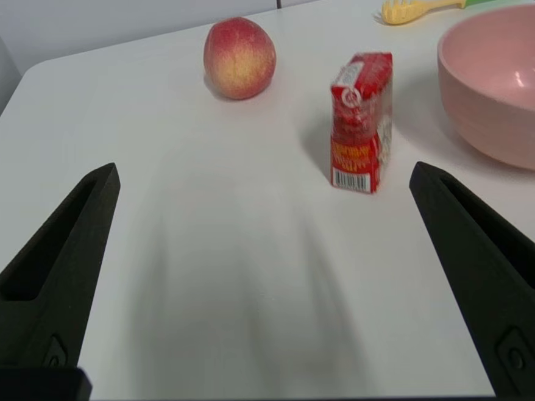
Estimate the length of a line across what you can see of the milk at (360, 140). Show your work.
Actual span ≈ 9.6 cm
Endpoints: (359, 192), (362, 52)
Span in pixels = sqrt((362 - 359)^2 + (192 - 52)^2) = 140 px
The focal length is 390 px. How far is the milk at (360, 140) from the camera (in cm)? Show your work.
Depth = focal length * actual span / span in pixels = 390 * 9.6 / 140 = 26.7 cm
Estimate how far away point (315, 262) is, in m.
0.254
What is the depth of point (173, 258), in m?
0.276
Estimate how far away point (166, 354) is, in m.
0.227
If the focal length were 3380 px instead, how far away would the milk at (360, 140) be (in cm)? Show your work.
Depth = focal length * actual span / span in pixels = 3380 * 9.6 / 140 = 231.8 cm
